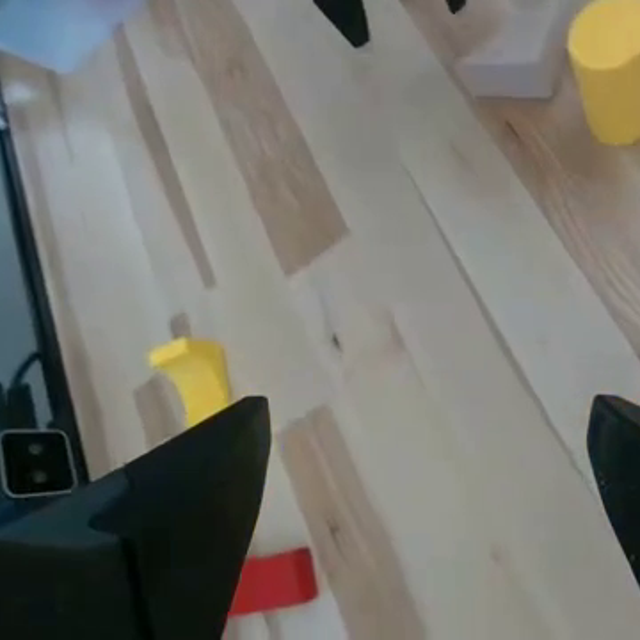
### Vertically, in the tool's frame, how far is it from the tool tip's line to the pale wood block located at (x=511, y=70)? Roughly is fine.
up: 7 centimeters

### Ignoring left-right and up-down, how far ahead of the fingers along the tool axis is the pale wood block located at (x=511, y=70)? Roughly is fine.
approx. 19 centimeters

### Is the pale wood block located at (x=511, y=70) left or right of the gripper, and by how much? Roughly is fine.
right: 5 centimeters

